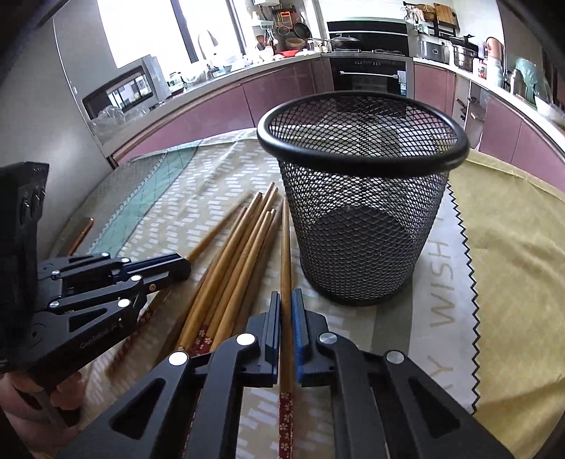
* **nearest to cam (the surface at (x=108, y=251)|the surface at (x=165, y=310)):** the surface at (x=165, y=310)
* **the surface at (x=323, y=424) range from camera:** 8.3cm
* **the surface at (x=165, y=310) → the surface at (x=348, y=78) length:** 237.6cm
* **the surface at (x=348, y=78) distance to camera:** 162.4cm
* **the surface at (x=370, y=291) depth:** 11.1cm
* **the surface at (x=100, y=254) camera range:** 13.5cm
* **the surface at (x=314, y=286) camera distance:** 13.5cm
